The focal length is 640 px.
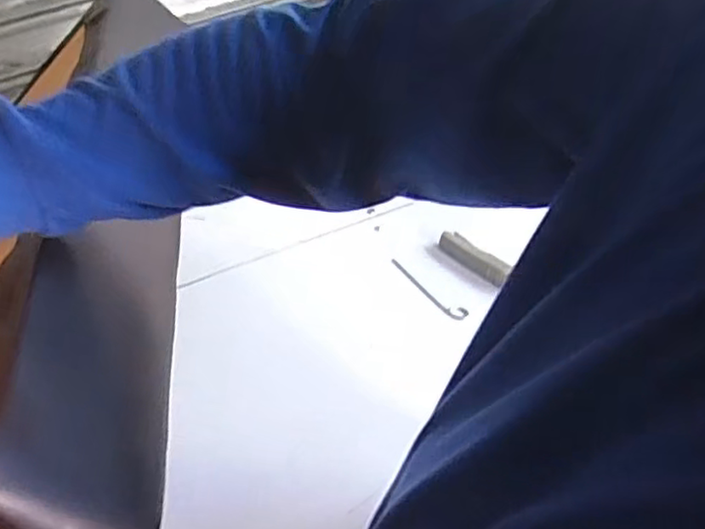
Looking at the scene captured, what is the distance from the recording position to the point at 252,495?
0.665 meters

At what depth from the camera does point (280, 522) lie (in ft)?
2.112

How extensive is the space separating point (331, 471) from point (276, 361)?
0.546 ft

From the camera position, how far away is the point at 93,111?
314 millimetres

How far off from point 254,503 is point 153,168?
0.440 m

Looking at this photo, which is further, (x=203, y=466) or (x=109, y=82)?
(x=203, y=466)

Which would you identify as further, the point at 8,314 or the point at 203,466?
the point at 203,466

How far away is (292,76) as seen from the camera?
0.342m

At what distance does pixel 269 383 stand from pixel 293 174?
454 millimetres

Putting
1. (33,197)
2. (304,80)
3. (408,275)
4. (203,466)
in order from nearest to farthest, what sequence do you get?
(33,197)
(304,80)
(203,466)
(408,275)

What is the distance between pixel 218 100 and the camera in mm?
336

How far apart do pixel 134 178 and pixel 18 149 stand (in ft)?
0.205

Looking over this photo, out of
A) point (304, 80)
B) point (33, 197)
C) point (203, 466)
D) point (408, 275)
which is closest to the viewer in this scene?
point (33, 197)

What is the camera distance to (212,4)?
100.0 centimetres

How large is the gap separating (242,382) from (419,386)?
214mm

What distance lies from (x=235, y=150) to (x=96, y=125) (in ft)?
0.251

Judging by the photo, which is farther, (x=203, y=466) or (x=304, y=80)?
(x=203, y=466)

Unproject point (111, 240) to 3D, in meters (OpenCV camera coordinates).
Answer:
(-0.157, -0.016, 0.393)

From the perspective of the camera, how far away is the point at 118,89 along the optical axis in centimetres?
31.9

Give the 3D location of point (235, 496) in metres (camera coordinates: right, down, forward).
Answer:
(-0.126, 0.246, 0.662)

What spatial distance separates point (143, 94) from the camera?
324 millimetres

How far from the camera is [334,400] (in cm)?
77.6

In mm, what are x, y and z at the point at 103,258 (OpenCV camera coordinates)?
(-160, -3, 387)
